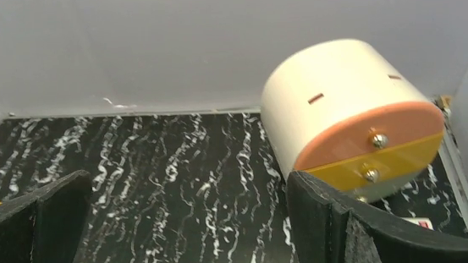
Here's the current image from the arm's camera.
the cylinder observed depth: 0.426 m.
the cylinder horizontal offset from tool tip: 0.185 m right.
